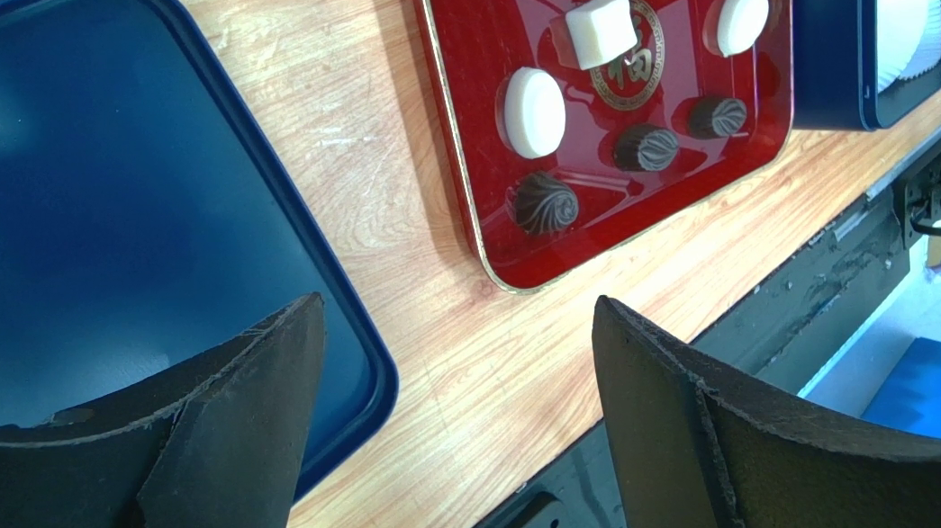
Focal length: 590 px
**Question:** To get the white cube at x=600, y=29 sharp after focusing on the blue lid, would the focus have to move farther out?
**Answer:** Yes.

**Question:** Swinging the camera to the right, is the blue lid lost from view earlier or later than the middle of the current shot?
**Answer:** Earlier.

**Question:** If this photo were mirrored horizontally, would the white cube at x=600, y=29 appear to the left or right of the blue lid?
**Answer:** Left.

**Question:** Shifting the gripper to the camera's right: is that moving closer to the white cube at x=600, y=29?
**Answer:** Yes.

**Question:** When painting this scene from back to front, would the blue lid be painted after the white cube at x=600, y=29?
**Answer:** Yes.

